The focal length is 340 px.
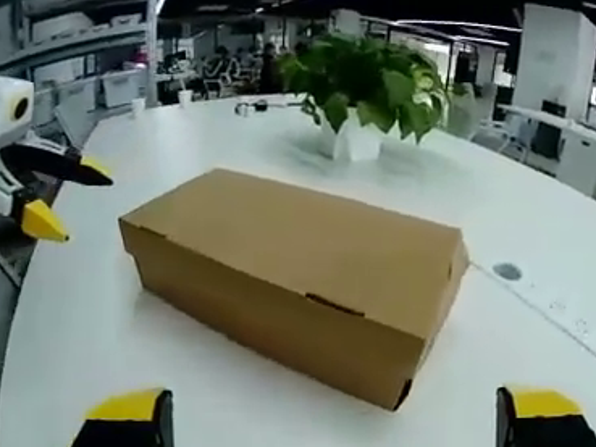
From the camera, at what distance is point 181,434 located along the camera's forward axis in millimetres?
204

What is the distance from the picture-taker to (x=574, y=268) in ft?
1.243

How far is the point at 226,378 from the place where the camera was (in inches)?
9.99

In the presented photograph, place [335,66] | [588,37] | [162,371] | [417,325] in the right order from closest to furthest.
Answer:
[417,325]
[162,371]
[335,66]
[588,37]

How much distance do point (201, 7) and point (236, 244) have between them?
7.239 metres

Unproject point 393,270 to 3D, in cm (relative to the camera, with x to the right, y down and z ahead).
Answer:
(6.7, 3.3, 23.2)

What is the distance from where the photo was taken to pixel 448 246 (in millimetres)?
259

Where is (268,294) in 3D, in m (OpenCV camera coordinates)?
(-0.020, 0.048, 0.228)

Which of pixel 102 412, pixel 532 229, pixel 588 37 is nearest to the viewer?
pixel 102 412

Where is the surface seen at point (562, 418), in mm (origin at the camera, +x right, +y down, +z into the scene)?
(75, 56, 64)

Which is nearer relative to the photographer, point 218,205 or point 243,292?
point 243,292

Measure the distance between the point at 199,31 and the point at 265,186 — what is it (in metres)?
7.053

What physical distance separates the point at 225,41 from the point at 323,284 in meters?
7.115

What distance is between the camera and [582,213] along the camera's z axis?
554mm

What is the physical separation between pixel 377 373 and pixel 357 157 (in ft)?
1.928

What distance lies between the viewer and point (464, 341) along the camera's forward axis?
11.13 inches

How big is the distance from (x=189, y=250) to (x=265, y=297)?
7.4 cm

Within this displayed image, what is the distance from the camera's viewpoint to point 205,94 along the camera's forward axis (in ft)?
16.783

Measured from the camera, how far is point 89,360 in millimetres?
257

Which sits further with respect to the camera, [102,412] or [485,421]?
[485,421]

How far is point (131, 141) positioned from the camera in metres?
0.971

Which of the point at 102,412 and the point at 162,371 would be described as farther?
the point at 162,371

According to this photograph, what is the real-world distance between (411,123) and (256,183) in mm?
387
